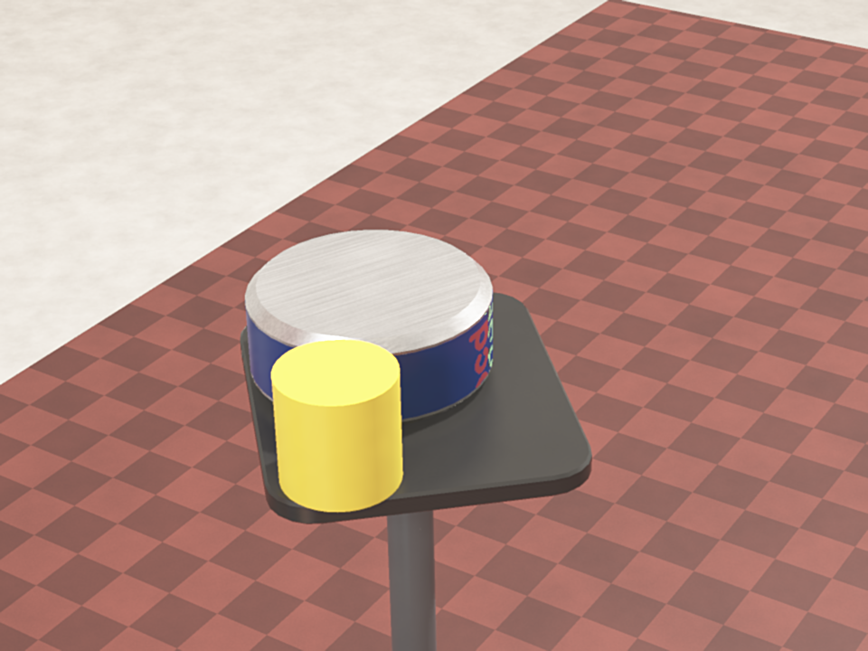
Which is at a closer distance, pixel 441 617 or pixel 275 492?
pixel 275 492

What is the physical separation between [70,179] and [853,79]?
1.910m

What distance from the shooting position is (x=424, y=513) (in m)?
0.648

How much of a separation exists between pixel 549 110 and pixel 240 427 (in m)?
0.465

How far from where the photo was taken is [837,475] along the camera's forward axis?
3.102 feet

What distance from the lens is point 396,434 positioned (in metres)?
0.568

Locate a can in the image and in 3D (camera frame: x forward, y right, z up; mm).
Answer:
(379, 307), at (608, -18, 6)

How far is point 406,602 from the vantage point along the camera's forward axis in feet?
2.187

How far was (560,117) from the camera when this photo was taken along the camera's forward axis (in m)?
1.350

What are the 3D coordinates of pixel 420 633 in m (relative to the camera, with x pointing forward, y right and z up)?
(0.674, -0.005, -0.114)

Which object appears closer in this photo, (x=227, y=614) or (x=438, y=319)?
(x=438, y=319)

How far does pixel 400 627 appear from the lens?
2.212 ft

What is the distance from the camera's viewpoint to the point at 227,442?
3.222 feet

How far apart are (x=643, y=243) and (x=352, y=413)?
647 mm

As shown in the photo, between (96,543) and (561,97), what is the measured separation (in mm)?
613

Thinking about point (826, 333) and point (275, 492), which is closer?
point (275, 492)

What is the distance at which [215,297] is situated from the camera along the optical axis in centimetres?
112.1

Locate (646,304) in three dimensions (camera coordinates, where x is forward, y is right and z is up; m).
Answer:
(1.104, 0.129, 0.013)
